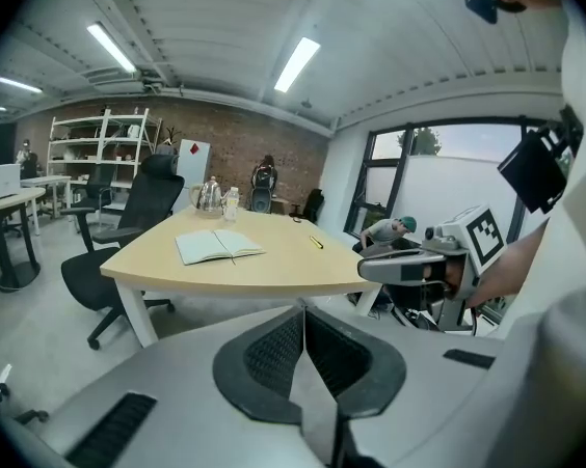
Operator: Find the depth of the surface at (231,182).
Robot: 3.1 m, roughly.
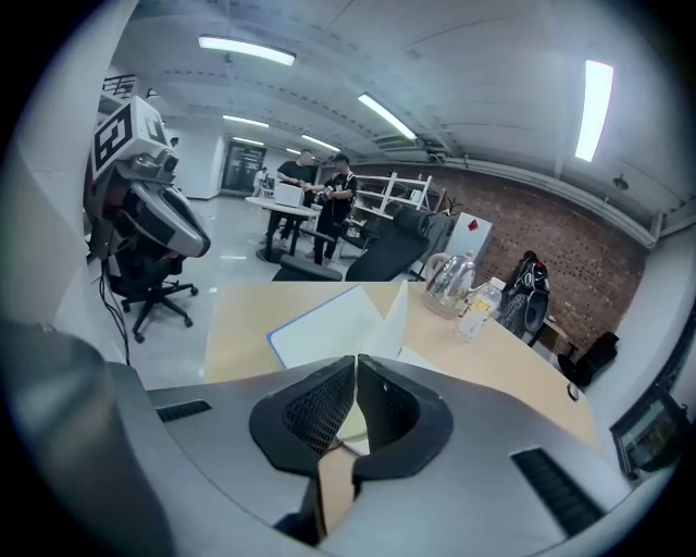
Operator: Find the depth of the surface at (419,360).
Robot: 0.3 m, roughly.
